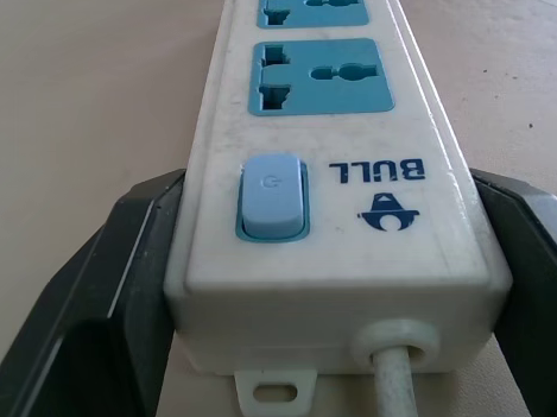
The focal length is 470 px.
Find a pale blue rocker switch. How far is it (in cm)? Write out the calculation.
Position in the image: (272, 195)
Edges: (239, 197), (305, 197)
Size in pixels = 305 - 239 = 66 px
True size: about 1.2 cm
Depth = focal length * true size / size in pixels = 470 * 1.2 / 66 = 8.5 cm
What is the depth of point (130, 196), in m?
0.083
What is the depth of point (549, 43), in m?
0.186
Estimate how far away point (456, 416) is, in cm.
9.0
